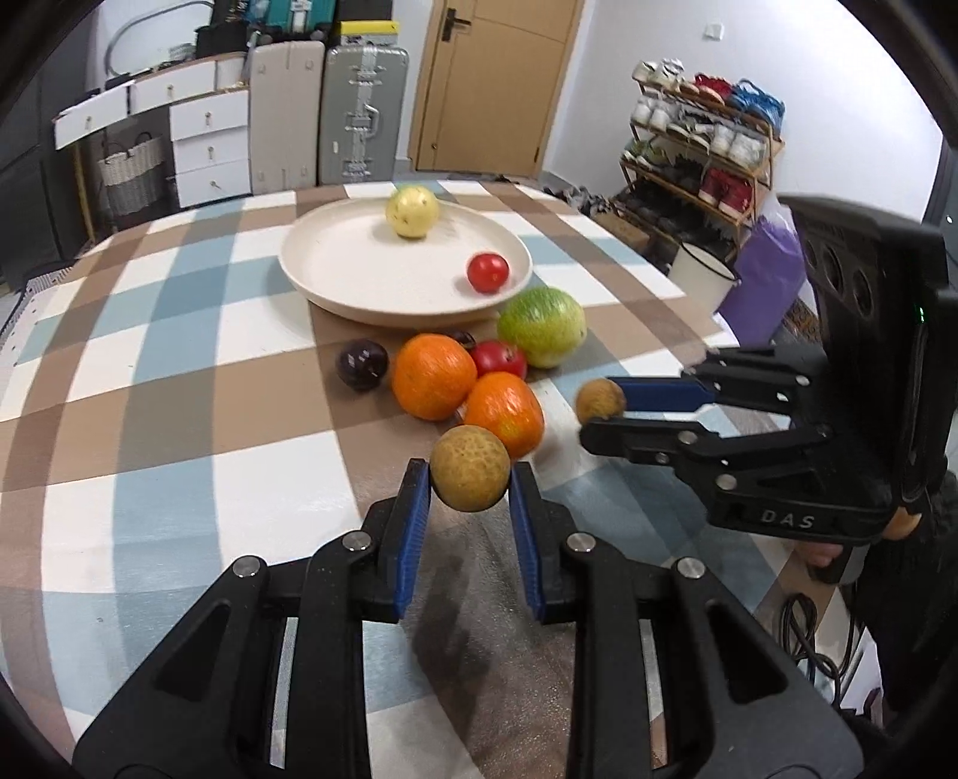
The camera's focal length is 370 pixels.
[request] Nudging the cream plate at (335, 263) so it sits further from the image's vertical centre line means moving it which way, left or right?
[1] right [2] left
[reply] 2
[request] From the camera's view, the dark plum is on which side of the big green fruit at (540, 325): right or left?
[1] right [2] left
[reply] 2
